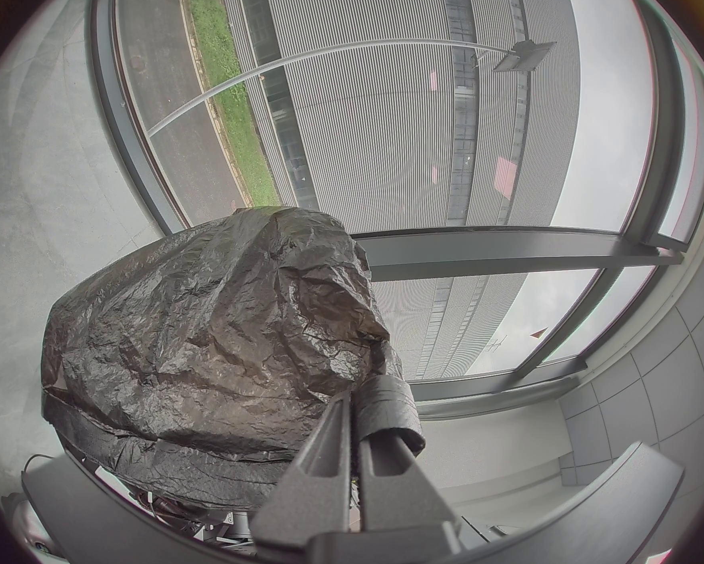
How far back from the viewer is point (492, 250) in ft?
1.847

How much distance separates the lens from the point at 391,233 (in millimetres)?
703

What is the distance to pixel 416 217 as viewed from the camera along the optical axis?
2.314 feet

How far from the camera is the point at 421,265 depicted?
0.578 m

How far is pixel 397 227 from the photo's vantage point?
28.04 inches

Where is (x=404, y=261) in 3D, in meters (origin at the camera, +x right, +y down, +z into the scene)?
(0.151, -0.058, 0.586)

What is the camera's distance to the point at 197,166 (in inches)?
20.42

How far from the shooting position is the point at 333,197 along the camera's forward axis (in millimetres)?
650

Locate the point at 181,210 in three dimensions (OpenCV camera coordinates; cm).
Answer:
(-65.5, -28.2, 63.5)

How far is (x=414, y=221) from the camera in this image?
0.709 meters

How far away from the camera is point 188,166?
51.4 cm
